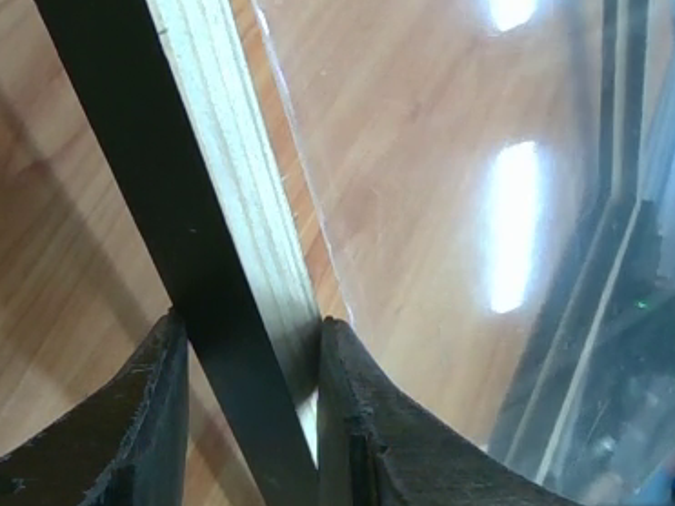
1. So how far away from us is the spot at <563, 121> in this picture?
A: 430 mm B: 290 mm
A
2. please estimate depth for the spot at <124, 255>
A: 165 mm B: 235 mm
A
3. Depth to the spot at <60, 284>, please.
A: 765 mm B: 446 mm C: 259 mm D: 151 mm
D
